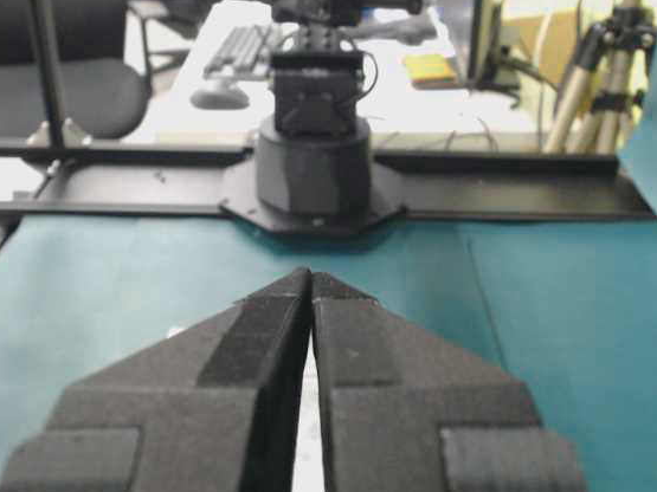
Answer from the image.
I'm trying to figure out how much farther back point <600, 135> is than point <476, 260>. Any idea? The gap is 31.0 centimetres.
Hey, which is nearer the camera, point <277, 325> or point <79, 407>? Point <79, 407> is nearer.
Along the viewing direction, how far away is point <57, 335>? 62.2 centimetres or so.
